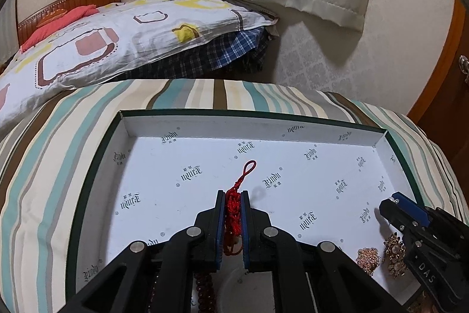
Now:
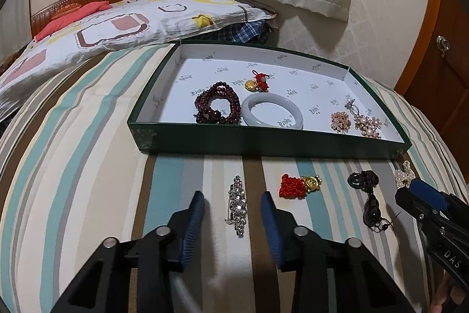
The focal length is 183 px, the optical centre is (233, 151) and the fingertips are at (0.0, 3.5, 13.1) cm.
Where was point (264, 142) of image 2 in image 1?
out of view
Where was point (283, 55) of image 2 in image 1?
[298, 126]
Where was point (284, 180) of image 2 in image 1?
out of view
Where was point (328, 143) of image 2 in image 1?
out of view
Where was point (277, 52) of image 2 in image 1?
[288, 121]
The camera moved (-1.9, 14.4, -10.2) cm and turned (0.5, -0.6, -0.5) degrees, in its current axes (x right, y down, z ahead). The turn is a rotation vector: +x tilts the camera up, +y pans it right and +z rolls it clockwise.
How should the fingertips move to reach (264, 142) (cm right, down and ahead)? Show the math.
In image 1: out of view, so can't triangulate
Depth ≈ 14.4 cm
Right of the camera = (x − centre x) × depth / focal length = (264 − 233) × 14.4 / 183 = 2.4 cm
Down from the camera = (y − centre y) × depth / focal length = (142 − 151) × 14.4 / 183 = -0.7 cm
From the fingertips = (right, down, depth) − fingertips = (2.4, -0.7, 14.4) − (0.0, 3.5, 13.1) = (2.4, -4.2, 1.3) cm
Between the fingers? no
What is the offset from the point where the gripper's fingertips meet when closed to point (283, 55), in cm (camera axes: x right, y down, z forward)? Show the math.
In image 1: (298, 126)
Lens distortion: too large to triangulate
Depth ≈ 28.1 cm
Right of the camera ≈ 8.9 cm
Down from the camera ≈ -16.8 cm
From the fingertips = (right, down, depth) − fingertips = (8.9, -16.8, 28.1) − (0.0, 3.5, 13.1) = (8.9, -20.3, 15.0) cm
Between the fingers? no
